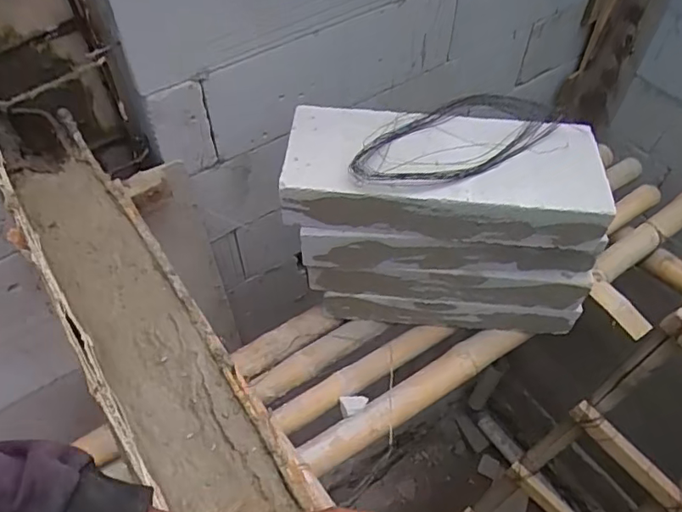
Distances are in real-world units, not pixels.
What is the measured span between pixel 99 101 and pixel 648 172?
5.383ft

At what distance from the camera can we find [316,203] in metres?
0.91

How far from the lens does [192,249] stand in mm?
1238

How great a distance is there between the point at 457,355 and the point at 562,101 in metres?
1.16

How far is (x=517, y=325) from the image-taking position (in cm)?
116.9

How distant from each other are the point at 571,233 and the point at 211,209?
69.6 cm

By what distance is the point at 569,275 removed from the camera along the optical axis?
102.7 cm

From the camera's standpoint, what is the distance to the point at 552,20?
1525 mm

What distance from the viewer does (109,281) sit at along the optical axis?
66.8 centimetres

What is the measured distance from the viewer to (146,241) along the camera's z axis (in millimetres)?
713

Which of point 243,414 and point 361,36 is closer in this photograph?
point 243,414

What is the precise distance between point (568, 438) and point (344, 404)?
107.9 cm

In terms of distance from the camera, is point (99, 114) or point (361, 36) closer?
point (99, 114)

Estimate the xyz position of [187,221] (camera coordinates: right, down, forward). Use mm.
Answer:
(-321, -72, 1152)

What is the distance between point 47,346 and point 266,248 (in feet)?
1.74

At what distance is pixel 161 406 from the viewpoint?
0.58 meters

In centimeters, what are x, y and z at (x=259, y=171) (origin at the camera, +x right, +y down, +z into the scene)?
(-17.3, -18.0, 117.3)

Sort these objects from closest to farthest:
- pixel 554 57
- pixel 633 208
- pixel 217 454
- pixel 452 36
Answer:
pixel 217 454 < pixel 452 36 < pixel 633 208 < pixel 554 57

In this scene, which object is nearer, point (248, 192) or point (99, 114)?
point (99, 114)

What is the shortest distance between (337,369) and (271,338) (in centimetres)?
15.5

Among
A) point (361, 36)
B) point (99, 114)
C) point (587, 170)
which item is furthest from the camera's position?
point (361, 36)

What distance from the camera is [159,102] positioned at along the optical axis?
3.164 feet

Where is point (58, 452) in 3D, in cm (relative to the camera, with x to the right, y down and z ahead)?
(-16.3, 11.3, 31.7)
